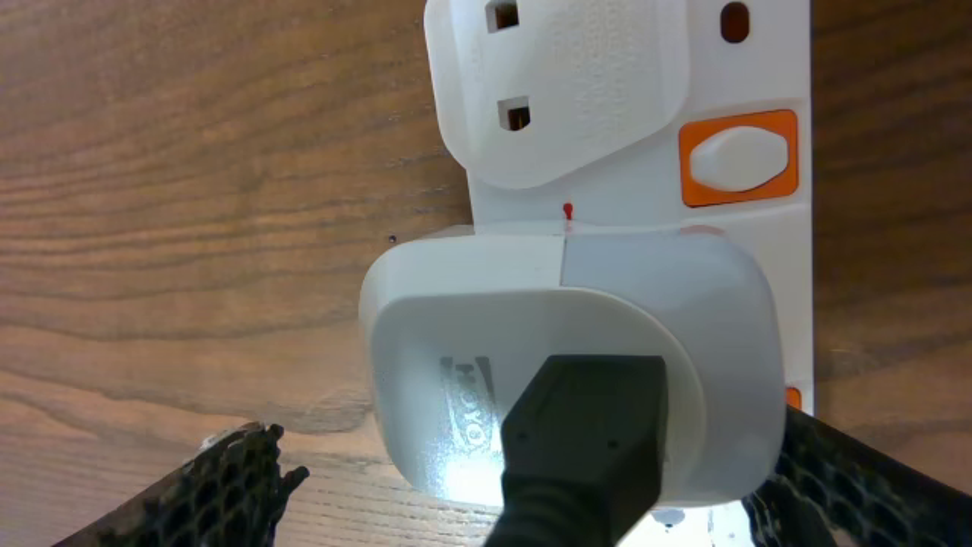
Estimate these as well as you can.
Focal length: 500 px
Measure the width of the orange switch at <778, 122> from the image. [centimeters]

The span of the orange switch at <778, 122> from edge to edge is 2.1 cm.

